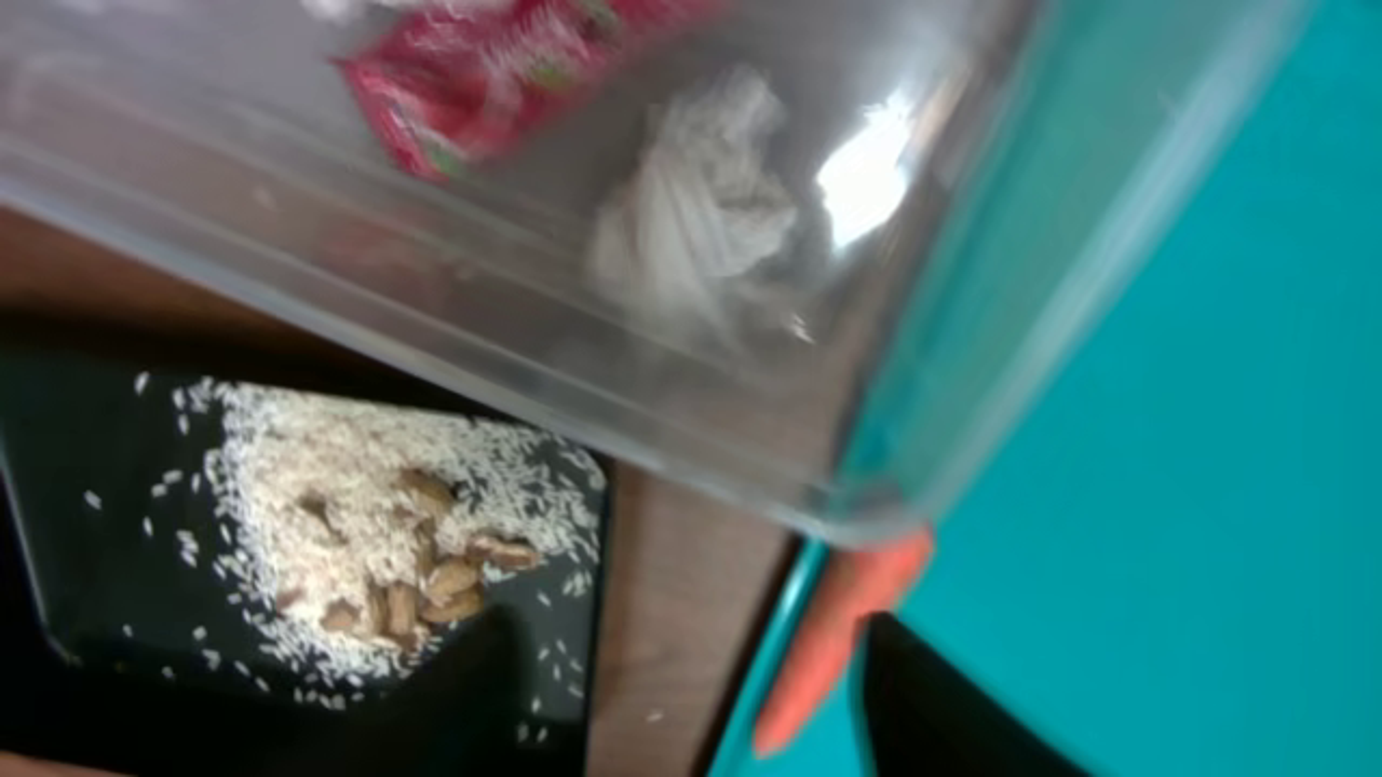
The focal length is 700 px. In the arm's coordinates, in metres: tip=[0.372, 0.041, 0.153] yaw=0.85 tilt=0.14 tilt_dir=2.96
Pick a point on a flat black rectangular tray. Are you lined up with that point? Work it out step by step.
Flat black rectangular tray: at (109, 583)
Spot straight below the gripper: (722, 341)
Offset right in the image: about -0.263 m
Offset up in the image: about -0.116 m
Image right, in the arm's axes = (cos(yaw), sin(yaw)) = (cos(0.85), sin(0.85)) = (0.660, 0.751)
Image up, in the arm's axes = (-sin(yaw), cos(yaw)) = (-0.751, 0.660)
Move = offset right * image right + offset up * image up = -0.263 * (0.660, 0.751) + (-0.116) * (-0.751, 0.660) = (-0.086, -0.274) m
Goal = tip + move = (0.372, 0.041) + (-0.086, -0.274) = (0.286, -0.233) m
Distance to move = sqrt((-0.086)^2 + (-0.274)^2) = 0.287 m
Lined up (within 0.02 m)? 0.287 >= 0.02, so no
